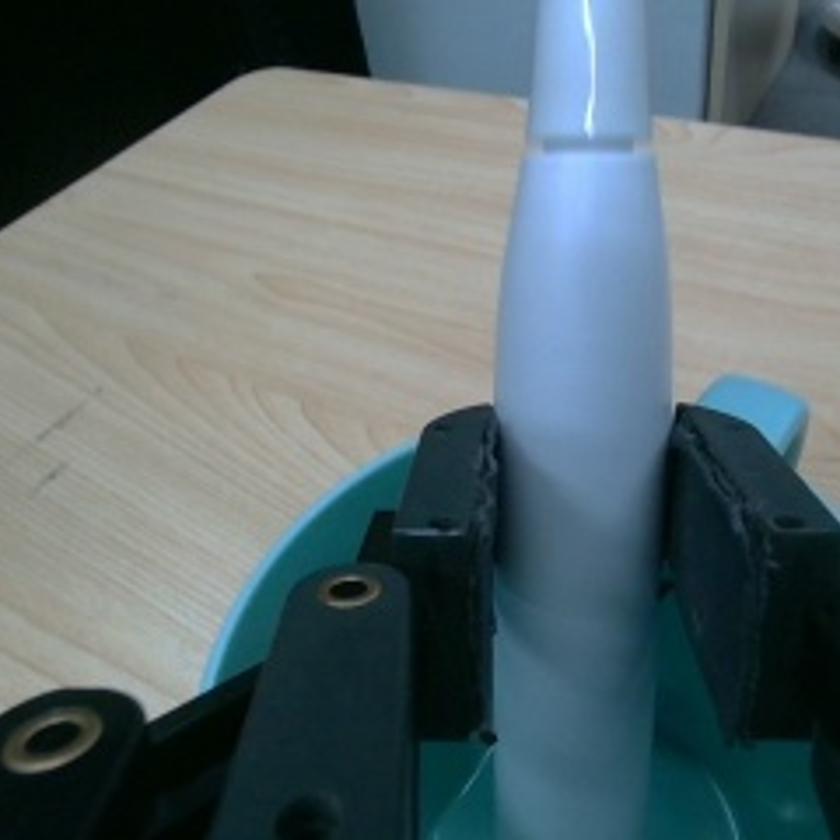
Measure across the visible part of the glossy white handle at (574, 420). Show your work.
True size ≈ 2.1 cm
Edge pixels: (498, 420), (670, 420)
Size in the image = 670 - 498 = 172 px
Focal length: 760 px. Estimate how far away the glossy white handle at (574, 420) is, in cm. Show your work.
Depth = focal length · true size / size in the image = 760 · 2.1 / 172 = 9.3 cm
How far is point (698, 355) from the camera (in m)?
0.267
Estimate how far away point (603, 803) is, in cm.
9.7
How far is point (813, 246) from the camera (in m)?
0.301
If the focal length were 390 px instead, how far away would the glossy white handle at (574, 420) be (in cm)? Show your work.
Depth = focal length · true size / size in the image = 390 · 2.1 / 172 = 4.8 cm
